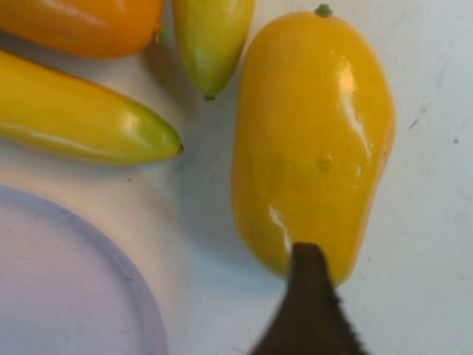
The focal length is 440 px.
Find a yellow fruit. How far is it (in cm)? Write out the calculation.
Location: (318, 116)
Edge pixels: (236, 134), (390, 150)
Apparent span = √((390 − 236)² + (150 − 134)²) = 155 px
Actual span ≈ 5.8 cm
Depth = focal length × actual span ÷ apparent span = 440 × 5.8 ÷ 155 = 16.5 cm
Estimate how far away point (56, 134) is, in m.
0.178
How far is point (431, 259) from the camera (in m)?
0.231
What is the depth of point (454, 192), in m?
0.222
